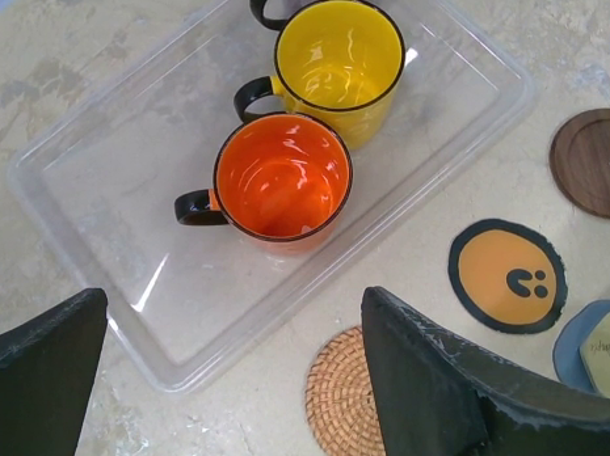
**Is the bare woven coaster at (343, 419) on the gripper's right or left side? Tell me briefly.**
Right, as far as I can tell.

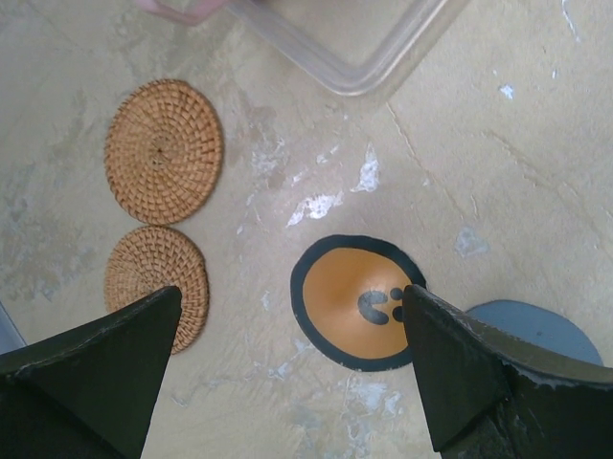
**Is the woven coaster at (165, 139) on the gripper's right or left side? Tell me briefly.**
Left, as far as I can tell.

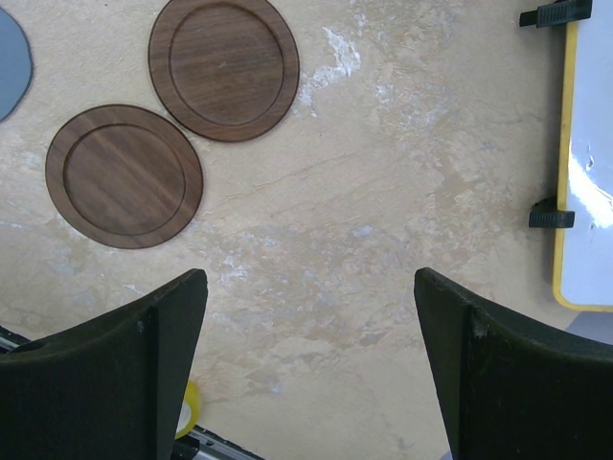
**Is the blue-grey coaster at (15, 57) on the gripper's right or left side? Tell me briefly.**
Left, as far as I can tell.

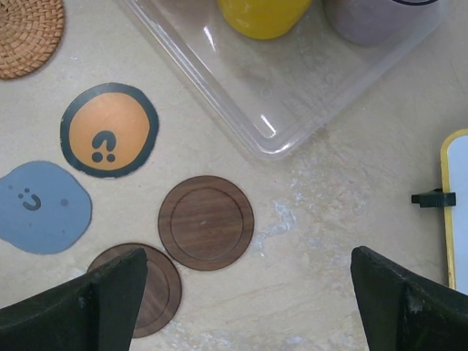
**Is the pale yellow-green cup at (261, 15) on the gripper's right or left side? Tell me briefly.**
Right, as far as I can tell.

